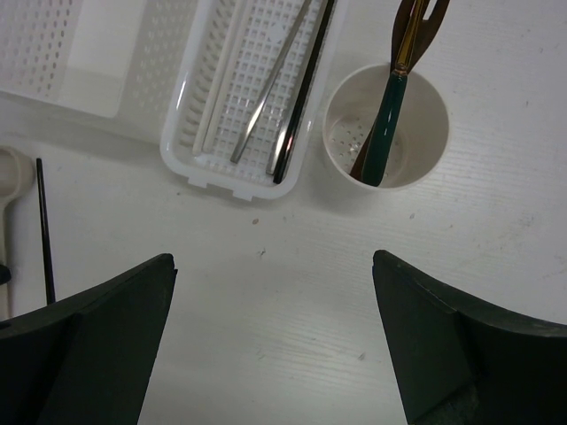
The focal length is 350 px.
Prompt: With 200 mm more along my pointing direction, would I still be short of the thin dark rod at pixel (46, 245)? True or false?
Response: False

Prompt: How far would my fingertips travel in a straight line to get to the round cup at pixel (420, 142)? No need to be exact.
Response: 155 mm

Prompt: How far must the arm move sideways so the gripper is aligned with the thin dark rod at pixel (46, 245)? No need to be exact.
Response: Left: 204 mm

